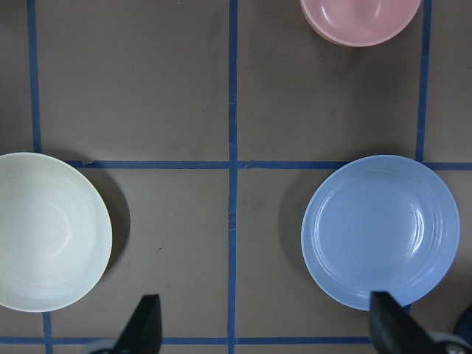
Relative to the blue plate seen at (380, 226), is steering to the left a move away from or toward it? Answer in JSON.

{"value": "away from"}

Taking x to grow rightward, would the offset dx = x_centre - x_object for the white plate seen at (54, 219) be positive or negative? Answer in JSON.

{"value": "positive"}

